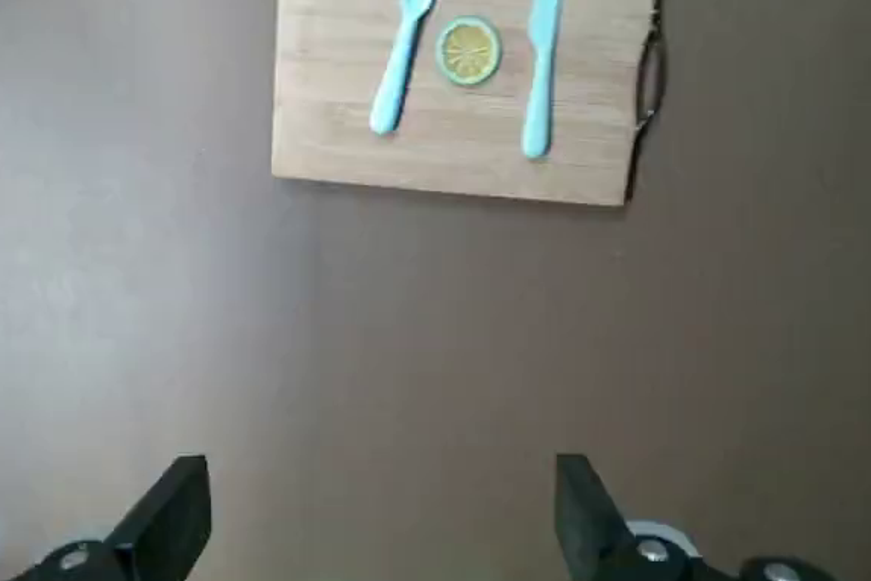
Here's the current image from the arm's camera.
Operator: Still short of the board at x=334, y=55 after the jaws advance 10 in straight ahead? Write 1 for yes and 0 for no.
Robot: 1
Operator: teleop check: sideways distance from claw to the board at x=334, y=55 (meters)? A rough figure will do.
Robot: 0.07 m left, more or less.
